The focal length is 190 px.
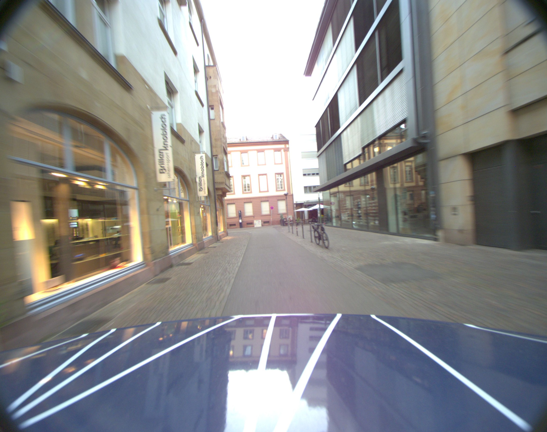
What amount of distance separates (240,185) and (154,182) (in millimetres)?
25395

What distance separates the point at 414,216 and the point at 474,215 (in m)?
5.52

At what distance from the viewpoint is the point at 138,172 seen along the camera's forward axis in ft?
17.1

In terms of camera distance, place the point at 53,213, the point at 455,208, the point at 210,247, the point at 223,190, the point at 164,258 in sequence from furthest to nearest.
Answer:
1. the point at 223,190
2. the point at 210,247
3. the point at 455,208
4. the point at 164,258
5. the point at 53,213

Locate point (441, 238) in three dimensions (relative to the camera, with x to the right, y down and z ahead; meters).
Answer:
(6.36, 0.78, 7.33)

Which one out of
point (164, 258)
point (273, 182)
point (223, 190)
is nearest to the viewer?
point (164, 258)

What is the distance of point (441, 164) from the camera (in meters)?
7.08

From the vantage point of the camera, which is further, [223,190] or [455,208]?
[223,190]

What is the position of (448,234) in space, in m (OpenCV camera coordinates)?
(6.38, 0.58, 7.05)

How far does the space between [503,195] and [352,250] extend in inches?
186

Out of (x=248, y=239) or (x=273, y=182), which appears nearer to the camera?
(x=248, y=239)

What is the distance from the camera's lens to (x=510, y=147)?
5.29 metres

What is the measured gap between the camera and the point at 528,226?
5356mm

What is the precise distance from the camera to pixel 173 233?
898 centimetres

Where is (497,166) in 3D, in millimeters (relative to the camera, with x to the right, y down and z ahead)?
(6679, -1548, 5765)

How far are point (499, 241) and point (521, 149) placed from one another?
264 cm

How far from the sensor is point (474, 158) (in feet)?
20.9

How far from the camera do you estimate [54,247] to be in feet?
11.4

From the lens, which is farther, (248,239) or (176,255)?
(248,239)

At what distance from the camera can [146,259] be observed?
526 centimetres

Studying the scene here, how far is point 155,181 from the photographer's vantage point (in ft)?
19.1

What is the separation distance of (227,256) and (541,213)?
394 inches

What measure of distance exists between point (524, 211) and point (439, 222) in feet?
6.83
